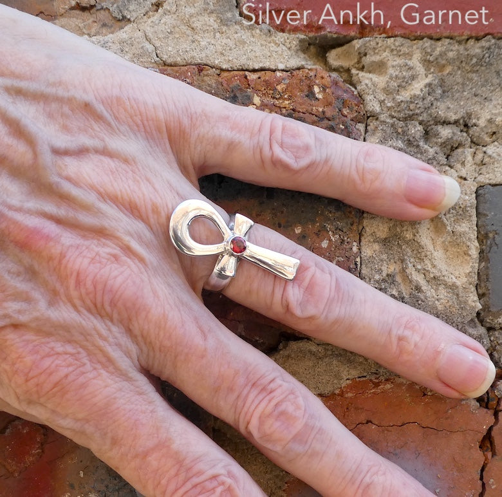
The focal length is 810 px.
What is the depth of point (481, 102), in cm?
21.7
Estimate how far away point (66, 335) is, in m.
0.187
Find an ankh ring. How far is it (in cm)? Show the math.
Pixel: (226, 247)
Opposite edges: (170, 217), (294, 277)
Size in the image = √((294 − 170)² + (277 − 217)²) = 138 px
Physical size ≈ 3.3 cm
Depth = focal length × physical size / size in the image = 810 × 3.3 / 138 = 19.4 cm
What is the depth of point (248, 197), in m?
0.214
